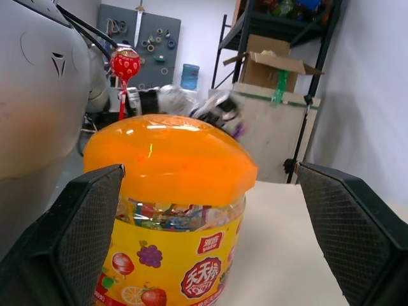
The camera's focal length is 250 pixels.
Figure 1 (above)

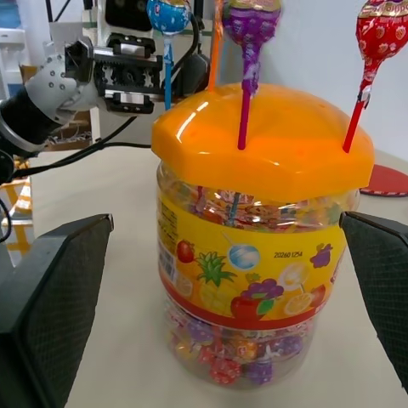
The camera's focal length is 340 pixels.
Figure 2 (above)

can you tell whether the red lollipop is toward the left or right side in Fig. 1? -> Left.
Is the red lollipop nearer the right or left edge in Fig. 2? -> Right.
